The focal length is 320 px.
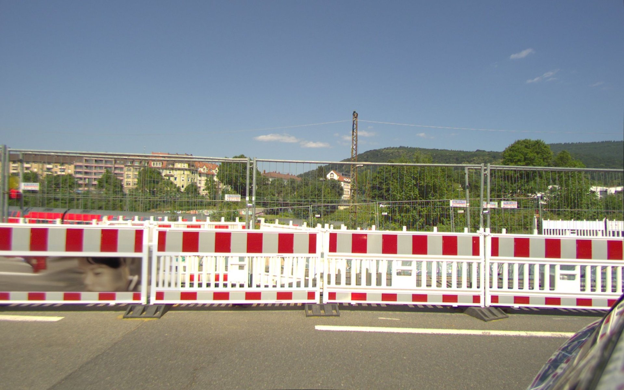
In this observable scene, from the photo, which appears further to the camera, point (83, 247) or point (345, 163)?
point (345, 163)

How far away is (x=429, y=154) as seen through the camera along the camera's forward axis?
22.2m

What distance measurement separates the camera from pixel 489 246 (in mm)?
13261

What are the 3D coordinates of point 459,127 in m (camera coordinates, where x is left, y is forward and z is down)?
(-13.63, 28.94, -5.51)

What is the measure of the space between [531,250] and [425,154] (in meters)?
10.6

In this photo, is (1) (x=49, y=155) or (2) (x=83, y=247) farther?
(1) (x=49, y=155)

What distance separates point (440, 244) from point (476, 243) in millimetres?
1722

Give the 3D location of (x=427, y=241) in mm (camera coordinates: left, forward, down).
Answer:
(-5895, 15826, 2375)

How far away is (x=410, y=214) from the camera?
19770 mm

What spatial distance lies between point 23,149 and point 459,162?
20.2 feet

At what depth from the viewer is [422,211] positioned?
67.4 feet

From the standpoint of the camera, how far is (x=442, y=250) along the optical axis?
13883 mm

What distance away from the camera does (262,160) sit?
4756 mm

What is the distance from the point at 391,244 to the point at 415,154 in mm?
8346

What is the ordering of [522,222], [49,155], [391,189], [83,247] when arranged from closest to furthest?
[83,247]
[49,155]
[522,222]
[391,189]

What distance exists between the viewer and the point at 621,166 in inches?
181

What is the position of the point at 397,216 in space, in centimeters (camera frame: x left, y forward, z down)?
(-592, 2121, 163)

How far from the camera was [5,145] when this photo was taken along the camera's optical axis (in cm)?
450

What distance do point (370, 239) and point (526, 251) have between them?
797 cm

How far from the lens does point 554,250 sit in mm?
11723

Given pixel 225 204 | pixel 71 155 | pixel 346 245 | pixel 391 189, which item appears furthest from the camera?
pixel 225 204

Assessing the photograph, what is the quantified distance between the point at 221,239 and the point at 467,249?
16.8 metres

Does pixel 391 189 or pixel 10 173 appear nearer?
pixel 10 173
